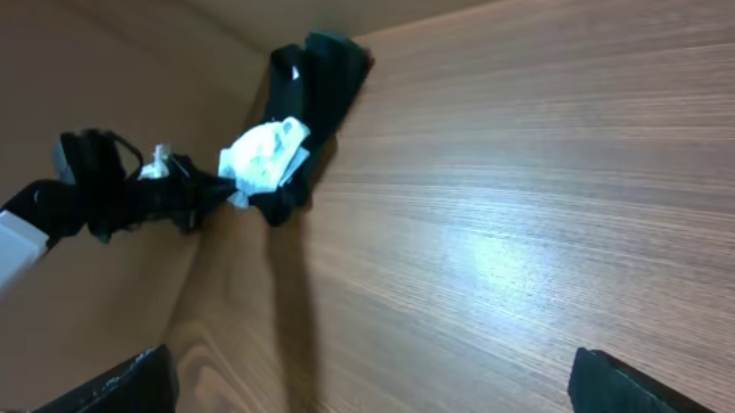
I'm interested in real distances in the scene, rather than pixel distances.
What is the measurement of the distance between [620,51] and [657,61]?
0.117ft

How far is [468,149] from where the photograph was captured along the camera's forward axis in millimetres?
466

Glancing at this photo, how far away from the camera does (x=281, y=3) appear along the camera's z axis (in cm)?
70.6

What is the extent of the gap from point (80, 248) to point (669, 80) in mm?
900

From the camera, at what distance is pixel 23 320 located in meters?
0.752

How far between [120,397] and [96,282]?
0.868 metres

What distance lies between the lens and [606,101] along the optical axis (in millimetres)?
369

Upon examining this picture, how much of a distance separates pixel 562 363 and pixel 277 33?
0.740 m

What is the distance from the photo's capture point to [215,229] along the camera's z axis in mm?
867

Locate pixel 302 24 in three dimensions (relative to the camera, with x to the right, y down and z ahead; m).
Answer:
(-0.111, -0.314, 0.750)

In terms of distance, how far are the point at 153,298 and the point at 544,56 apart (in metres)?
0.818

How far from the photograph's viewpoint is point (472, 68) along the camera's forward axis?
50.0cm

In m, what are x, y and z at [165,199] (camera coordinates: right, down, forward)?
(-0.265, -0.009, 0.577)

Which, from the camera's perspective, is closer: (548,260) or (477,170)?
(548,260)

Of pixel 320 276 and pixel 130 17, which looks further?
pixel 130 17

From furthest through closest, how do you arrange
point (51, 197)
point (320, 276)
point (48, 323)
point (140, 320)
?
point (140, 320) → point (48, 323) → point (320, 276) → point (51, 197)

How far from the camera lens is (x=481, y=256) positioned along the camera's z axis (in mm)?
411

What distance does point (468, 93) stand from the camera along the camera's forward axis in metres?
0.493

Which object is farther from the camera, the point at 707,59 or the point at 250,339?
the point at 250,339

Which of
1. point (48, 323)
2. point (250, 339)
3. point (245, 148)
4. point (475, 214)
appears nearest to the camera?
point (475, 214)

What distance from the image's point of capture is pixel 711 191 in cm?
29.3

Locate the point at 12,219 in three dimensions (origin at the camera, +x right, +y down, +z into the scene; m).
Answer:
(-0.359, 0.014, 0.447)

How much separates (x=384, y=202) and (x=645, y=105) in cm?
29.2
